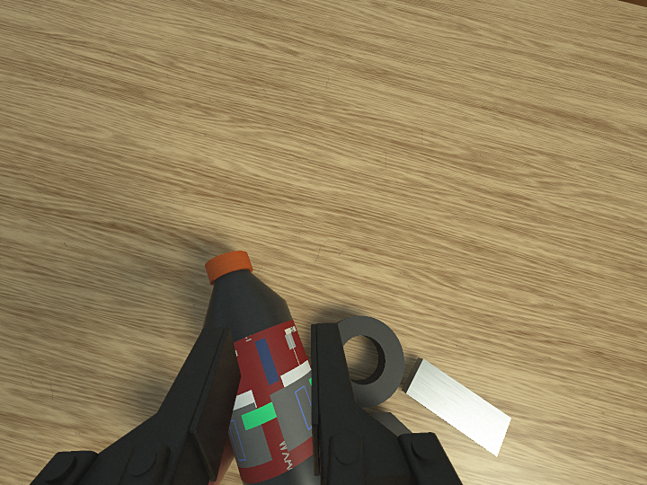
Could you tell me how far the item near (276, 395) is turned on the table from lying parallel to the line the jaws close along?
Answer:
around 69 deg
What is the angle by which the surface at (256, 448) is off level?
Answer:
around 22 deg
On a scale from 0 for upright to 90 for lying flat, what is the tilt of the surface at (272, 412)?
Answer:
around 85 deg
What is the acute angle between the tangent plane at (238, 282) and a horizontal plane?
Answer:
around 35 deg
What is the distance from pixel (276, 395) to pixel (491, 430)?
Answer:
around 15.7cm
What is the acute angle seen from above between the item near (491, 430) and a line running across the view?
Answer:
around 33 deg
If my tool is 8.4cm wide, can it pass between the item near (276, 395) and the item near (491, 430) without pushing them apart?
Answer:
no
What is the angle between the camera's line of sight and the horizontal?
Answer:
around 72 deg
